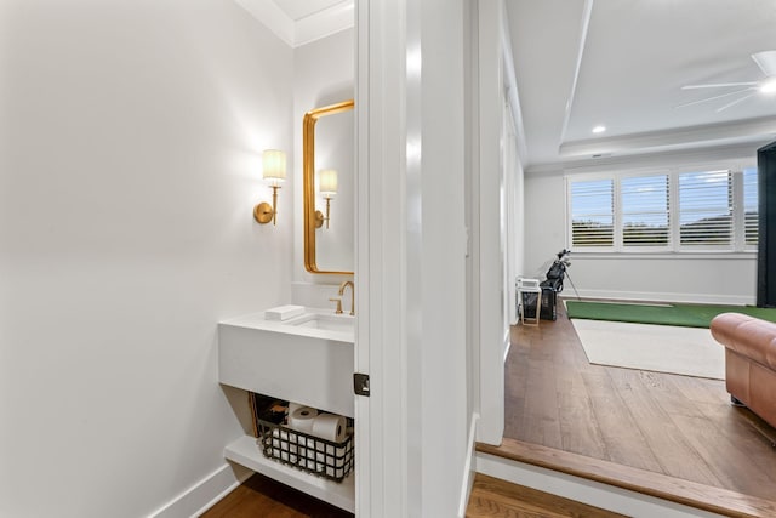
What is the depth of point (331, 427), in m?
1.454
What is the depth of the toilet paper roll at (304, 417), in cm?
153.3
